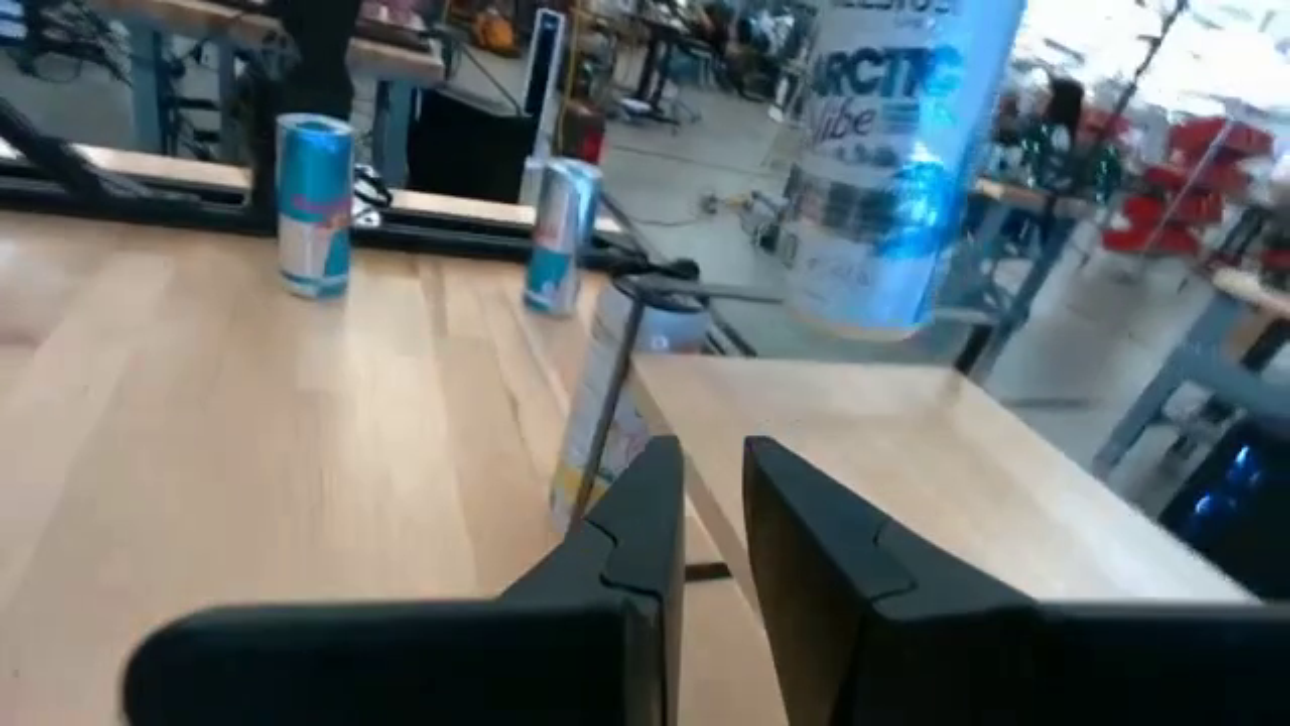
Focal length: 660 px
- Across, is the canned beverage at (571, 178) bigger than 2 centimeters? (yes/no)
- yes
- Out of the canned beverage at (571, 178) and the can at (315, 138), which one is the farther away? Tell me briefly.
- The canned beverage, by depth.
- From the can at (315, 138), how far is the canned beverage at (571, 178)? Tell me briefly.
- It's about 19.5 centimeters.
